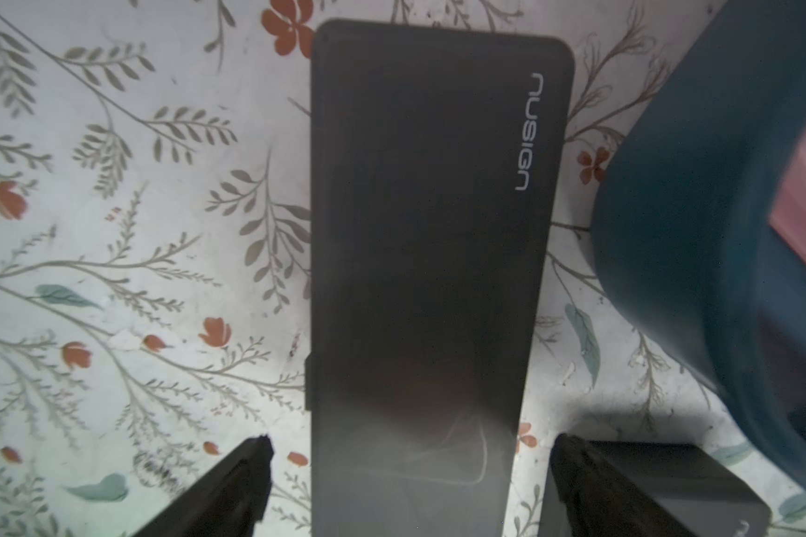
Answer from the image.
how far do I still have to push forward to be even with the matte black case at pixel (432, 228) 1.2 inches
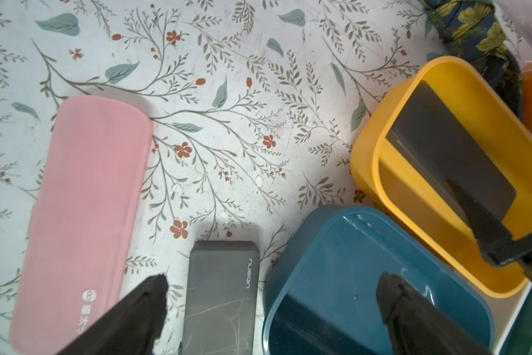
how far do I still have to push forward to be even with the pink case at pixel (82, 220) 3.8 inches
